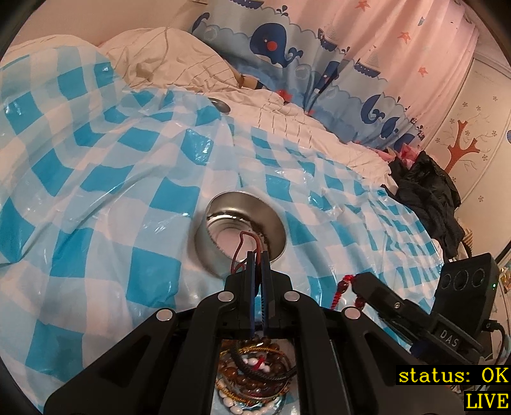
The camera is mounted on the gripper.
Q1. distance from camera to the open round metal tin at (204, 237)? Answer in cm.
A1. Roughly 19.4 centimeters

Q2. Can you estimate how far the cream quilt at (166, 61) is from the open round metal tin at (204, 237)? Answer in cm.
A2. Roughly 72.5 centimeters

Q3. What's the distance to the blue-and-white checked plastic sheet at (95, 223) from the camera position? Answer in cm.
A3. Roughly 15.8 centimeters

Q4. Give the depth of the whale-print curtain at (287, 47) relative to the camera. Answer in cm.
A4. Roughly 73.3 centimeters

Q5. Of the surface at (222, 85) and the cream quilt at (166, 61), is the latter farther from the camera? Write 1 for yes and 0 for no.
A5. 0

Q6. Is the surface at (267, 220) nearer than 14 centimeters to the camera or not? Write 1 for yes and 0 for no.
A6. 0

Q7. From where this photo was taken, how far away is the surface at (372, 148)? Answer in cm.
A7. Roughly 108.6 centimeters

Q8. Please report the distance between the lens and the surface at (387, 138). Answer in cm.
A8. Roughly 114.7 centimeters

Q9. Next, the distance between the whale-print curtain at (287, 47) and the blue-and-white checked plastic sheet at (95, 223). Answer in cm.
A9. Roughly 105.8 centimeters

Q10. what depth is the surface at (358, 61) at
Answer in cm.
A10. Roughly 72.2 centimeters

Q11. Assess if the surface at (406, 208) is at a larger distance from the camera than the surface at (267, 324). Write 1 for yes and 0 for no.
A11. 1

